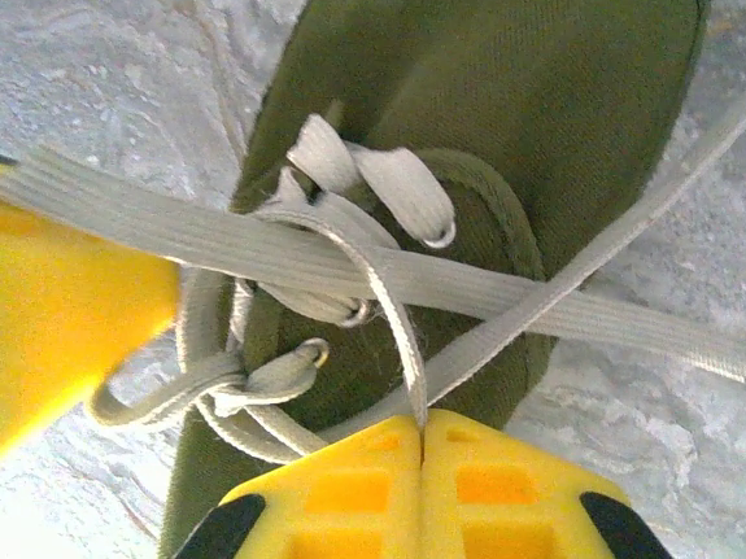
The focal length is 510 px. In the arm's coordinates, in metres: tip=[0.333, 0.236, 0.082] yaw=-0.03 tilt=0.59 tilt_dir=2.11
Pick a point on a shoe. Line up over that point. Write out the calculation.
Shoe: pixel (545, 79)
Where the gripper would land: (457, 406)
Error right in the image: about 0.022 m
Error up in the image: about 0.072 m
Image right, in the arm's axes = (cos(yaw), sin(yaw)) = (cos(-0.03), sin(-0.03)) = (1.000, -0.030)
Image up, in the arm's axes = (-sin(yaw), cos(yaw)) = (0.030, 1.000)
Move = error right * image right + error up * image up = 0.022 * (1.000, -0.030) + 0.072 * (0.030, 1.000) = (0.024, 0.071) m
Target = tip + move = (0.333, 0.236) + (0.024, 0.071) = (0.357, 0.307) m
Length of the move = sqrt(0.024^2 + 0.071^2) = 0.075 m
Already lined up (within 0.02 m)? 0.075 >= 0.02, so no
